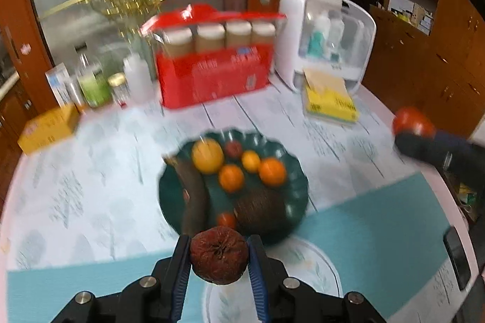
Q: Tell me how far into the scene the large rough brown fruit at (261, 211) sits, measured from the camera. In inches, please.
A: 10.9
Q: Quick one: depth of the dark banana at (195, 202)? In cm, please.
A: 30.9
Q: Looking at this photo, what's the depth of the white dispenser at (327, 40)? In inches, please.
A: 17.6
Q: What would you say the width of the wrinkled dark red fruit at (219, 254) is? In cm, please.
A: 3.0
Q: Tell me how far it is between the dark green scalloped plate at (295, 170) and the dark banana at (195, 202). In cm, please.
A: 18.0
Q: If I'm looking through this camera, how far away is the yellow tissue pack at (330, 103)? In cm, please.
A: 42.6
